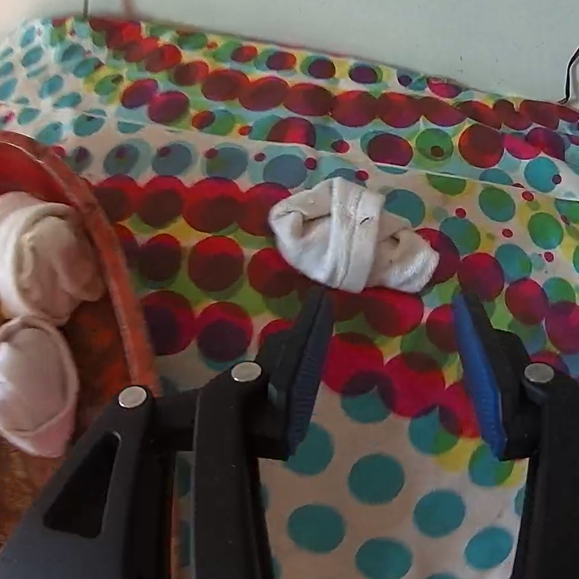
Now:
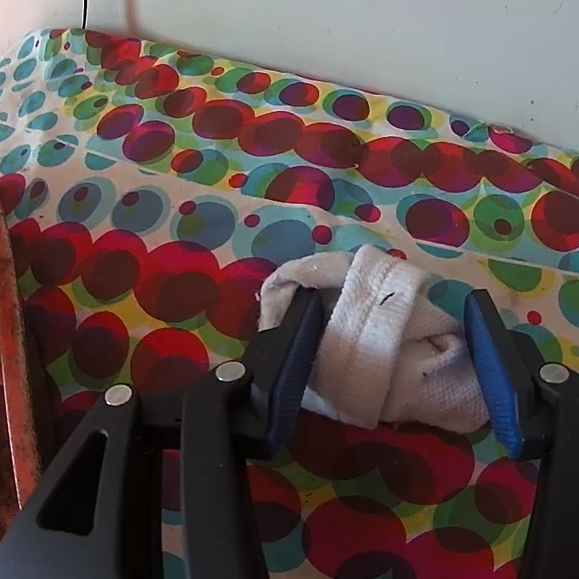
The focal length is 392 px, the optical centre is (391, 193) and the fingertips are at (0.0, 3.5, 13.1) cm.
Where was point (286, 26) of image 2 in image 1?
[266, 7]
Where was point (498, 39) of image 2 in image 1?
[431, 13]
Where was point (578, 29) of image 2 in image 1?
[494, 5]
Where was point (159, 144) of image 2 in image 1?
[177, 108]
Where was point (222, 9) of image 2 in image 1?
out of view
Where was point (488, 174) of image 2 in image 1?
[426, 114]
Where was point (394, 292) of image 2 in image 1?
[368, 216]
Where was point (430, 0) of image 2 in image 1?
out of view
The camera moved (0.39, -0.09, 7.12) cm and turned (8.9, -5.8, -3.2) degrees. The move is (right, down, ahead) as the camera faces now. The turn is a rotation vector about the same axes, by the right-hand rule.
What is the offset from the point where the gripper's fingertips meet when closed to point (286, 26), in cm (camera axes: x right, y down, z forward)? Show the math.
In image 1: (266, 7)
Lens distortion: too large to triangulate
Depth by eye ≈ 20.9 cm
Right of the camera ≈ -6.1 cm
Down from the camera ≈ -9.8 cm
Offset = (right, down, depth) − fingertips = (-6.1, -9.8, 20.9) − (0.0, 3.5, 13.1) = (-6.1, -13.3, 7.8) cm
If I closed now, would that point be between the fingertips? no
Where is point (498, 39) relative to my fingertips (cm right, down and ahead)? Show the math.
In image 1: (431, 13)
Lens distortion: too large to triangulate
Depth by eye ≈ 18.8 cm
Right of the camera ≈ 5.6 cm
Down from the camera ≈ -8.1 cm
Offset = (right, down, depth) − fingertips = (5.6, -8.1, 18.8) − (0.0, 3.5, 13.1) = (5.6, -11.6, 5.7) cm
If I closed now, would that point be between the fingertips? no
